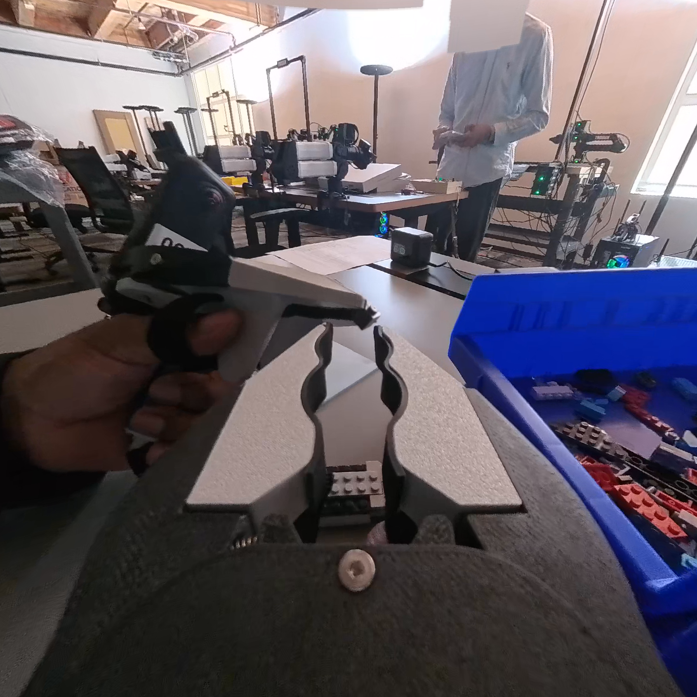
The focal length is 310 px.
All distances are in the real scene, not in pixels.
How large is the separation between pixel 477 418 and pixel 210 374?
0.142 m

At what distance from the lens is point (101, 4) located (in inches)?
193.02

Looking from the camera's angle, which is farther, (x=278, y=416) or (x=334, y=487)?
(x=334, y=487)

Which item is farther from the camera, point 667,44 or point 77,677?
point 667,44

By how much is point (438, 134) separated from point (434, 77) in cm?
295.3

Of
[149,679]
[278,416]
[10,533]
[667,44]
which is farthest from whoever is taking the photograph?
[667,44]

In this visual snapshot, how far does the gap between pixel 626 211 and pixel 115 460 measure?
4.043 m

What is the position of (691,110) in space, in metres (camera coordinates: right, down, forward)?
(2.713, -1.876, 2.429)

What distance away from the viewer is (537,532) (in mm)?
58

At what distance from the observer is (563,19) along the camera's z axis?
2591mm

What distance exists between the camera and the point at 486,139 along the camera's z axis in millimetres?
1427

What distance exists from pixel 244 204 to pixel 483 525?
6.360ft

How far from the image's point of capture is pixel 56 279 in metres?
2.927

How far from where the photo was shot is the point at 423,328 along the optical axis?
1.288 ft

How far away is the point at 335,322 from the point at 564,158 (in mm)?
2980

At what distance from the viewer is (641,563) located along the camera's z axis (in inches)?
4.58

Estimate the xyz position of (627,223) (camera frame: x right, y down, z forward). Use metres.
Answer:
(1.960, -0.874, 2.153)

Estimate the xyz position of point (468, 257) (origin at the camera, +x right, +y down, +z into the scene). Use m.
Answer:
(0.749, -0.561, 1.924)

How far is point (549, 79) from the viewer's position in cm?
127.7

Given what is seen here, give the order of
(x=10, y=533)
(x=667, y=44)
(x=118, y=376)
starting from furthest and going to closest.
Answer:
(x=667, y=44), (x=10, y=533), (x=118, y=376)

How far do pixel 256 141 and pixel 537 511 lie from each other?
207.9 centimetres

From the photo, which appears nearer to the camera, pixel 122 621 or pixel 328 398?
pixel 122 621

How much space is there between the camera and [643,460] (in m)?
0.208
